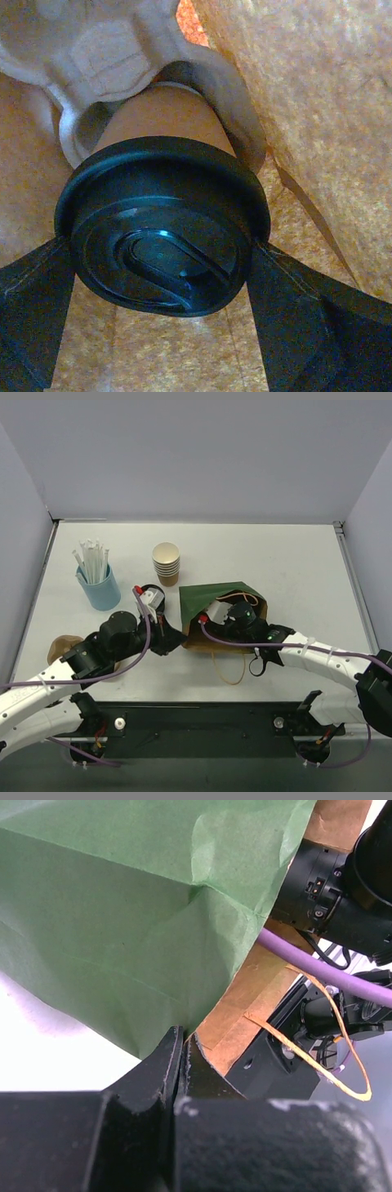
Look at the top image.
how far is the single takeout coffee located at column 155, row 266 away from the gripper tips 16 mm
